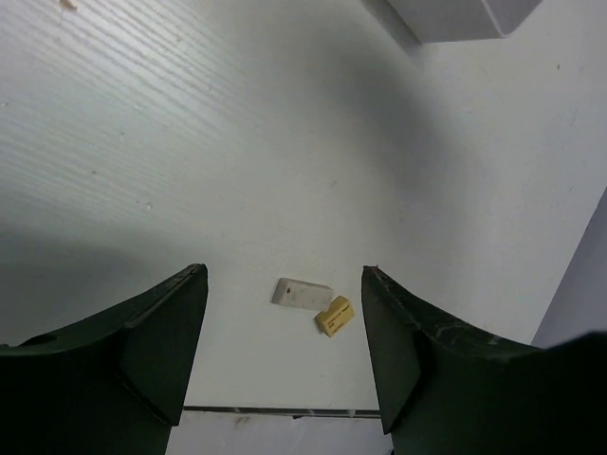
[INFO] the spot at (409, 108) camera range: 325 millimeters.
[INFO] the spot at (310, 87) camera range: 261 millimeters.
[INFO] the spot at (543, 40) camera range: 420 millimeters.
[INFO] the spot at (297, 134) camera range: 266 millimeters.
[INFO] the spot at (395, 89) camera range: 309 millimeters.
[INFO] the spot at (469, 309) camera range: 514 millimeters.
